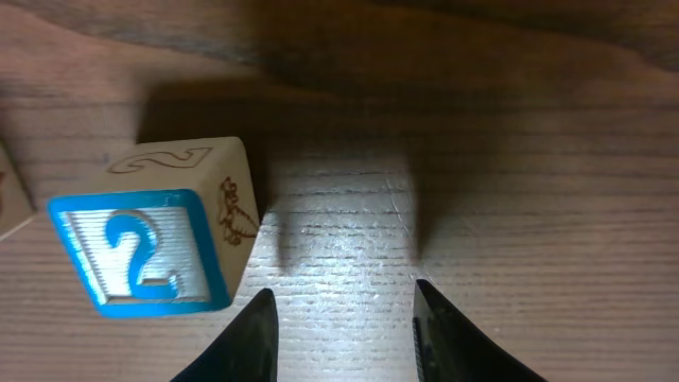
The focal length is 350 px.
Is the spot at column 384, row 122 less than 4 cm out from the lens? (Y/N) N
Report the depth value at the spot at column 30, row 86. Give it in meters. Around 0.083 m.
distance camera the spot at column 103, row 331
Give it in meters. I'd say 0.119 m.
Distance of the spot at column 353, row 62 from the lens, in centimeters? Somewhere near 8.0 cm.
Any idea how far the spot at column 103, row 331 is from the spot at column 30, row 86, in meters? They're about 0.083 m apart.
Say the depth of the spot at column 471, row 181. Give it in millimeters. Close to 93 mm.
